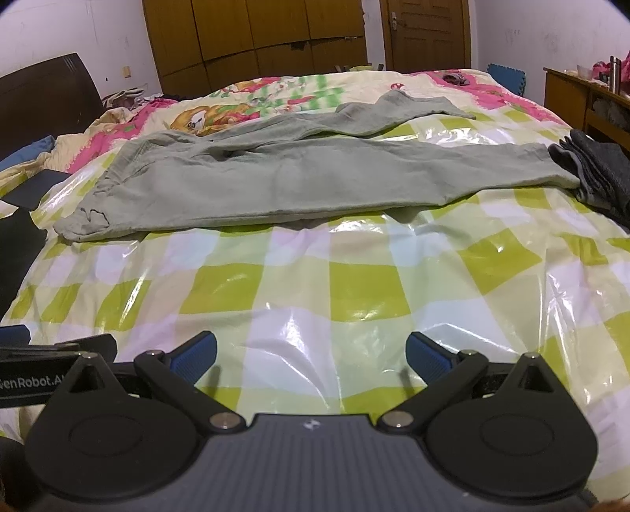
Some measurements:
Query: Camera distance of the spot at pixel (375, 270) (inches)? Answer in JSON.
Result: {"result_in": 8.7}
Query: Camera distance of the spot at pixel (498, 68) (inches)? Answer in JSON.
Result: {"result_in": 67.5}
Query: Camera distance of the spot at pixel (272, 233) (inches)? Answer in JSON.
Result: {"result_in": 10.6}
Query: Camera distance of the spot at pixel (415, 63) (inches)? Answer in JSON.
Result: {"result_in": 83.5}
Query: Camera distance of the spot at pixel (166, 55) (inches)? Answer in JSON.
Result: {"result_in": 66.0}
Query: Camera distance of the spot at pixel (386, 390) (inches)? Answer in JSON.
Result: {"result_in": 5.6}
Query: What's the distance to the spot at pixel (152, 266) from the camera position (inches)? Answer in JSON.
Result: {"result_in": 9.8}
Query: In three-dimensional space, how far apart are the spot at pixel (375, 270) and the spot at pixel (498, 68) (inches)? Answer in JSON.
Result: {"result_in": 108.1}
